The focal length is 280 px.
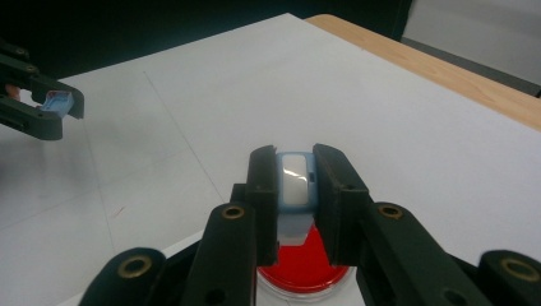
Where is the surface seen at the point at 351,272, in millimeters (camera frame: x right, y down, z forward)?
(55, 81, 187)

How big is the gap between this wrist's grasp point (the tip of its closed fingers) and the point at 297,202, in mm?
26

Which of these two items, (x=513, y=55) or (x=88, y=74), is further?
(x=513, y=55)

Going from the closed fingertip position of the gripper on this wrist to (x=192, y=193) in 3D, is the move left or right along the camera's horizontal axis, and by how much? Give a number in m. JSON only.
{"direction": "left", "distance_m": 0.079}

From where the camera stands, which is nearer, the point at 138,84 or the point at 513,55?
the point at 138,84

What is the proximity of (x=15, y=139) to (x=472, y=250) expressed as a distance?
46.1 centimetres

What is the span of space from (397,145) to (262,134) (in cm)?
13.8

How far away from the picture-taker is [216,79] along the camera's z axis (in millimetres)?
382

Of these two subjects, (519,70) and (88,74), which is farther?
(519,70)

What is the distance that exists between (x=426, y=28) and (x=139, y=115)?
1.695 metres

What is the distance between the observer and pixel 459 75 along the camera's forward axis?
1.288 feet

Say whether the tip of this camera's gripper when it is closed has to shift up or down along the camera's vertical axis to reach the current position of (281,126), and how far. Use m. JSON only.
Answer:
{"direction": "up", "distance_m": 0.035}

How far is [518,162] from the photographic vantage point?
0.251 meters

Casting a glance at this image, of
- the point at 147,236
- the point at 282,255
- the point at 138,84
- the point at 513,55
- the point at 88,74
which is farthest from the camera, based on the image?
the point at 513,55

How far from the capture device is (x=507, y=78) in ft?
4.331

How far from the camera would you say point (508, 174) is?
243 mm

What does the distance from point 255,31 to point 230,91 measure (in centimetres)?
18.4

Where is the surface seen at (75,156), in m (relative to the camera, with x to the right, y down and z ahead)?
(-0.206, 0.004, 0.292)

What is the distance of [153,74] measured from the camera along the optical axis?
0.401m

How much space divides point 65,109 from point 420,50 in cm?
181.2

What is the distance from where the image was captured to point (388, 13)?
110.5cm

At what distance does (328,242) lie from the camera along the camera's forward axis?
0.263 feet

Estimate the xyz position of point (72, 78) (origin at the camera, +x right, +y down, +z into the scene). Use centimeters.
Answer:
(-29.5, -11.1, 41.1)

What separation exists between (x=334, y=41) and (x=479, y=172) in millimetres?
288

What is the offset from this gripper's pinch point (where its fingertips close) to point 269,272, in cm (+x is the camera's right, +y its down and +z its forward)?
(-0.9, 7.3, 7.1)

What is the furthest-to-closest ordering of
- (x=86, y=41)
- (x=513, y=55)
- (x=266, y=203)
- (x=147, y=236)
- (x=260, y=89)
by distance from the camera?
(x=513, y=55) → (x=86, y=41) → (x=260, y=89) → (x=147, y=236) → (x=266, y=203)

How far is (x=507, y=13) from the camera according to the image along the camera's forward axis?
4.040 feet
